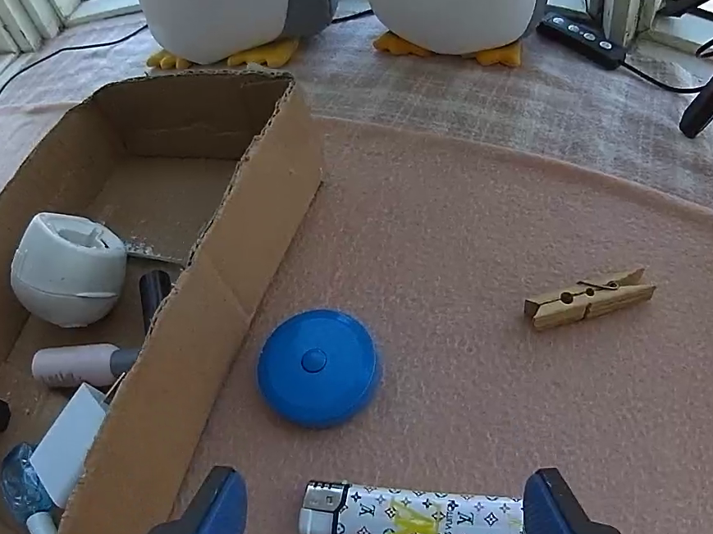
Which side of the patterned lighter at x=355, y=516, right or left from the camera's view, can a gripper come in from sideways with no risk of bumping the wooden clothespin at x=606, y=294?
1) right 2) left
2
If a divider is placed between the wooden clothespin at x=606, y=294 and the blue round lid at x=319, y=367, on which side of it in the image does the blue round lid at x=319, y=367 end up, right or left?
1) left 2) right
1
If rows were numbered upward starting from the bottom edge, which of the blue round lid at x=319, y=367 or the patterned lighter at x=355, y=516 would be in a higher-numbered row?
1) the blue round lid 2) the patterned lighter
1
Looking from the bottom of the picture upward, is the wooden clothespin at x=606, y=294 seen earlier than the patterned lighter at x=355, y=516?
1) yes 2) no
2
